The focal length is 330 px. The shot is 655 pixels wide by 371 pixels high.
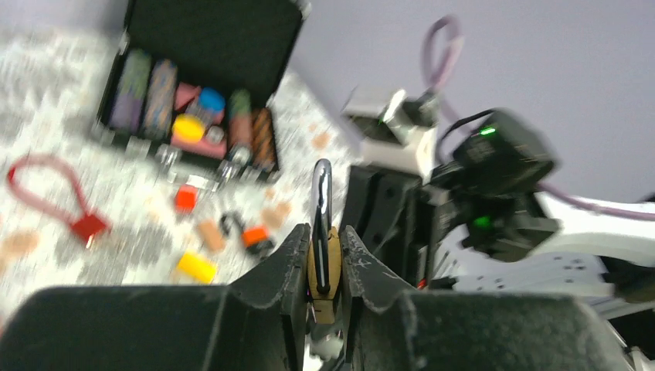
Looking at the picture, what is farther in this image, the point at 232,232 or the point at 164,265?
the point at 232,232

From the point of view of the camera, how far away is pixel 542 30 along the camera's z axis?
0.621m

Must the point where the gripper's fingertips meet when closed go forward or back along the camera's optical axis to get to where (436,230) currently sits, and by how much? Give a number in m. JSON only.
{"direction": "forward", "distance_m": 0.083}

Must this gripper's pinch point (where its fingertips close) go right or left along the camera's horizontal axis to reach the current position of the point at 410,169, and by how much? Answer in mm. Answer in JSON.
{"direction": "right", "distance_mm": 60}

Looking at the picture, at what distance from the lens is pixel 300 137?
2.558 feet

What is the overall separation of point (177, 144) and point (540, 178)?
1.646 feet

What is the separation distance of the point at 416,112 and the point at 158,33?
57.6 centimetres

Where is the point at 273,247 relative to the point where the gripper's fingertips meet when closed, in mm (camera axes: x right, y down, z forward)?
(-89, 78, 398)

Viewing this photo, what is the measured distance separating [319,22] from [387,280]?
914 mm

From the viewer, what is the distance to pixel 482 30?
675 millimetres

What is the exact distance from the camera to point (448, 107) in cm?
75.9

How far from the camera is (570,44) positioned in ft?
1.986

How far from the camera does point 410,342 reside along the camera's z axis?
32mm

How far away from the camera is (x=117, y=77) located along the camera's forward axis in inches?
20.98

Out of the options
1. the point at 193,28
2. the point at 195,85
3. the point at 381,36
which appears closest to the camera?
the point at 193,28

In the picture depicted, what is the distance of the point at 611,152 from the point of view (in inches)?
24.37

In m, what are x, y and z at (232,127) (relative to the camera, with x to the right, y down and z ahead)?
(-0.182, -0.114, 0.621)

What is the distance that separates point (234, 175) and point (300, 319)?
1.695 ft

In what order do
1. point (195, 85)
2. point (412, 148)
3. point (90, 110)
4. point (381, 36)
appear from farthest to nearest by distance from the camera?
point (381, 36) → point (195, 85) → point (90, 110) → point (412, 148)

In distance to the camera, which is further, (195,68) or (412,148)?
(195,68)

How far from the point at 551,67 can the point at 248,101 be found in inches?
23.51

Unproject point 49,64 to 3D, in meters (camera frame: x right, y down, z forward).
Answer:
(-0.439, -0.195, 0.515)

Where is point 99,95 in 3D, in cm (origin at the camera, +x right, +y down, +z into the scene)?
(-37.4, -15.2, 53.5)

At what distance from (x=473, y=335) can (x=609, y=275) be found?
21.37 inches

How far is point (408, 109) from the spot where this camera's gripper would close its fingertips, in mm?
109

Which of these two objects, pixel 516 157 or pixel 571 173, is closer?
pixel 516 157

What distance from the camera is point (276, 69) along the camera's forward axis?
0.715 meters
